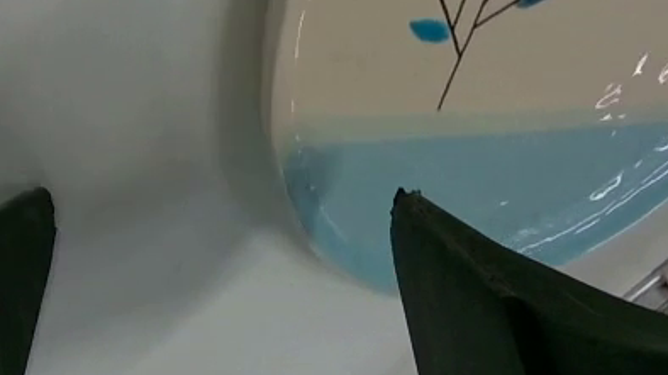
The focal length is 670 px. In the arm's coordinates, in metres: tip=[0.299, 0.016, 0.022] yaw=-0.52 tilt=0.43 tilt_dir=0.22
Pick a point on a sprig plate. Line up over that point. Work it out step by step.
Sprig plate: at (516, 24)
Spot straight below the gripper: (199, 165)
Offset right in the picture ≈ 0.085 m
Offset up in the picture ≈ 0.025 m
Picture right, in the arm's axes = (cos(yaw), sin(yaw)) = (cos(-0.52), sin(-0.52)) = (0.868, -0.497)
Picture up, in the arm's axes = (-sin(yaw), cos(yaw)) = (0.497, 0.868)
Move = offset right × picture right + offset up × picture up = 0.085 × (0.868, -0.497) + 0.025 × (0.497, 0.868) = (0.086, -0.021) m
Target = tip + move = (0.299, 0.016) + (0.086, -0.021) = (0.385, -0.005) m
Length of the move = √(0.086² + (-0.021)²) = 0.089 m
Lined up before the move (within 0.02 m)? 0.089 ≥ 0.02, so no
